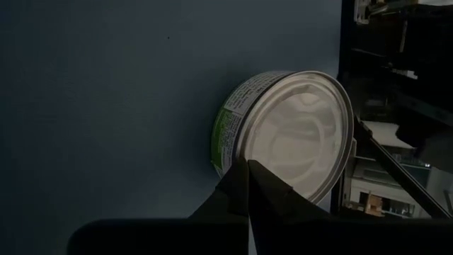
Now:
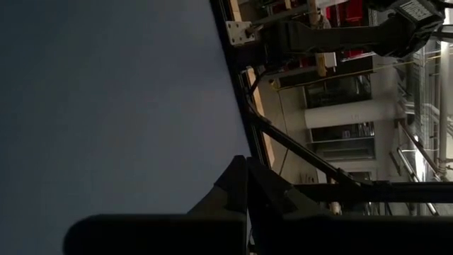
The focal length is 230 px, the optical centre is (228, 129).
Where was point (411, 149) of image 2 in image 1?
out of view
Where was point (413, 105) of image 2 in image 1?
out of view
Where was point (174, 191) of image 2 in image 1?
hidden
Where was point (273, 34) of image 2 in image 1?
moved
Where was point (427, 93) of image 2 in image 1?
out of view
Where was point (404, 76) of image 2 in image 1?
out of view
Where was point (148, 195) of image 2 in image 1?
hidden
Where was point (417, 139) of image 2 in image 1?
out of view
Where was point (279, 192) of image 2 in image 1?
on the gripper
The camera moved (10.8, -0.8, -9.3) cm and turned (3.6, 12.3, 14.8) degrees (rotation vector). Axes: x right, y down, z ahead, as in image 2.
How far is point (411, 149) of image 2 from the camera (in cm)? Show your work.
Same point in image 1: out of view, so can't triangulate
Depth by eye ≈ 424.5 cm
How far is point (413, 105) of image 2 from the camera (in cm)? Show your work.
Same point in image 1: out of view, so can't triangulate
Depth by eye ≈ 410.4 cm
